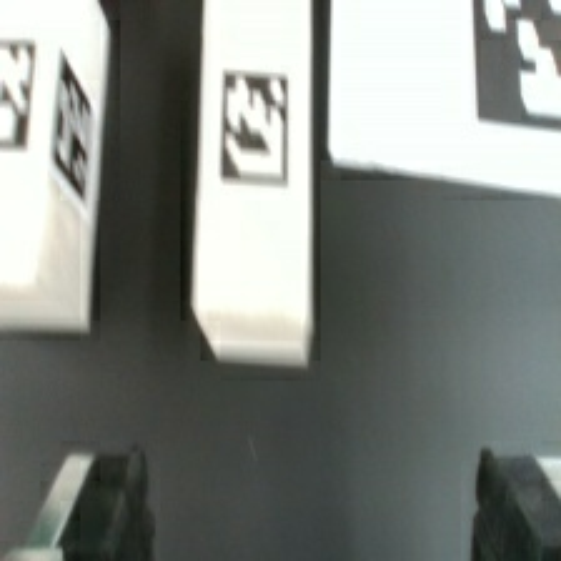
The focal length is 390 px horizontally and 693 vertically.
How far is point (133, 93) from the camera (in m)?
0.150
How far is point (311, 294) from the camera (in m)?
0.137
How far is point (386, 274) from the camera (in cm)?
13.8
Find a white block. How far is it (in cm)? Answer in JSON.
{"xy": [251, 284], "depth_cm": 10.6}
